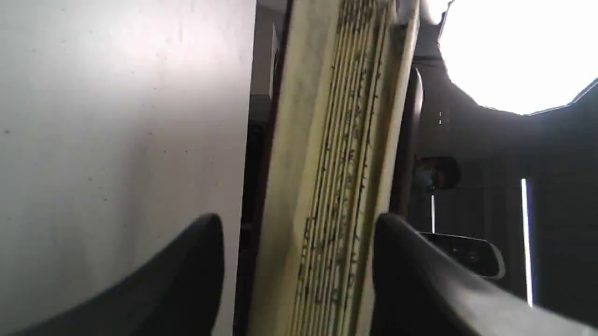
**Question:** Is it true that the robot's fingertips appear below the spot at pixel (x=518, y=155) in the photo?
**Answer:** Yes.

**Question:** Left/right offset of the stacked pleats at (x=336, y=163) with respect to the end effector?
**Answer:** It comes to 15 millimeters right.

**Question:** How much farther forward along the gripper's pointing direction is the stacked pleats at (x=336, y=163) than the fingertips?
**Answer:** The stacked pleats at (x=336, y=163): 43 millimeters.

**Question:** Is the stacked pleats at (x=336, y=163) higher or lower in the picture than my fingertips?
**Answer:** In the picture, the stacked pleats at (x=336, y=163) appears higher than the fingertips.

